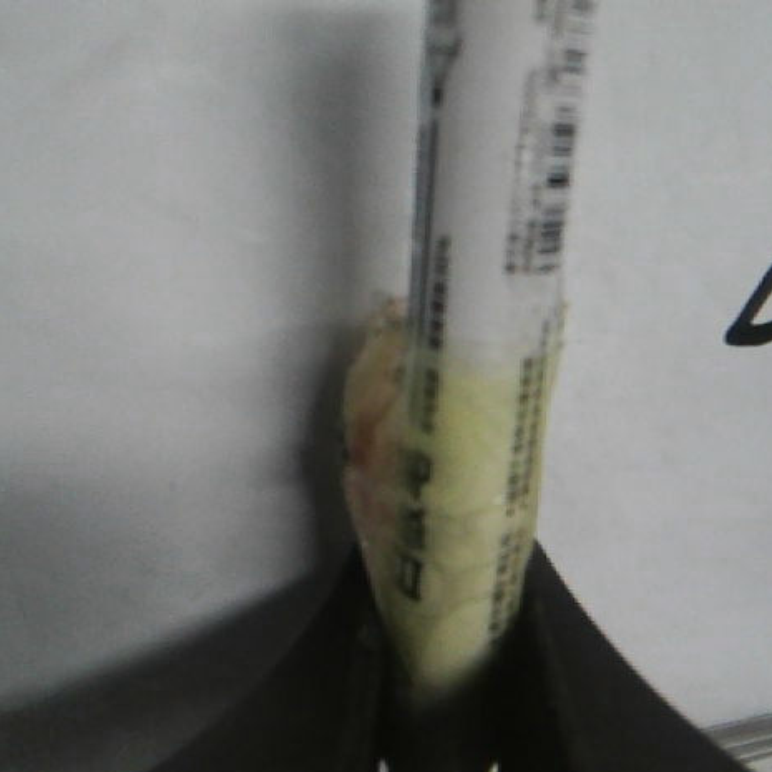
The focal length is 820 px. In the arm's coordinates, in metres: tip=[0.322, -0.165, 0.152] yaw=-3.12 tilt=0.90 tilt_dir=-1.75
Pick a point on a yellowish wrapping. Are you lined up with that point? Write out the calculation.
Yellowish wrapping: pixel (449, 498)
Spot straight below the gripper: (446, 598)
Gap right in the image ≈ -0.010 m
Gap up in the image ≈ 0.001 m
Image right, in the arm's axes = (cos(yaw), sin(yaw)) = (cos(-3.12), sin(-3.12)) = (-1.000, -0.022)
Image up, in the arm's axes = (-sin(yaw), cos(yaw)) = (0.022, -1.000)
Move = gap right × image right + gap up × image up = -0.010 × (-1.000, -0.022) + 0.001 × (0.022, -1.000) = (0.010, -0.001) m
Target = tip + move = (0.322, -0.165) + (0.010, -0.001) = (0.332, -0.166) m
Distance to move = √(0.010² + (-0.001)²) = 0.010 m
Lined up (within 0.02 m)? 0.010 < 0.02, so yes
